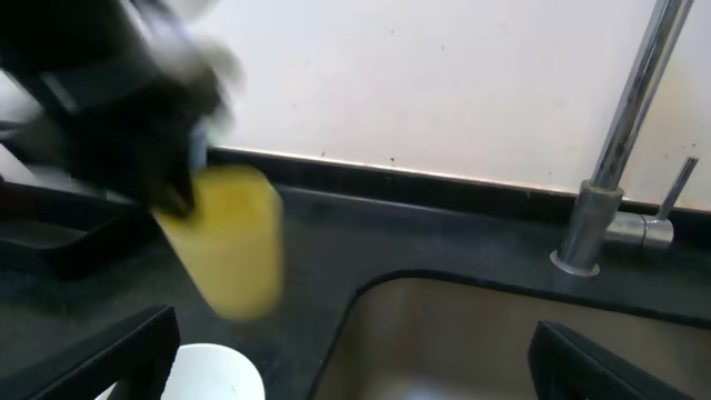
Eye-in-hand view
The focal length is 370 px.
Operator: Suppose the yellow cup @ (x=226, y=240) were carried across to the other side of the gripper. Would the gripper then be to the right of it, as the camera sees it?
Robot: No.
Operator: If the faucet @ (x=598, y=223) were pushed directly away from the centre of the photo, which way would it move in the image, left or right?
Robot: Right.
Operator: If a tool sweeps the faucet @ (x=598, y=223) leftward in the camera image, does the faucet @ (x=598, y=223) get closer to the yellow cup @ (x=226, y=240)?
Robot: Yes.
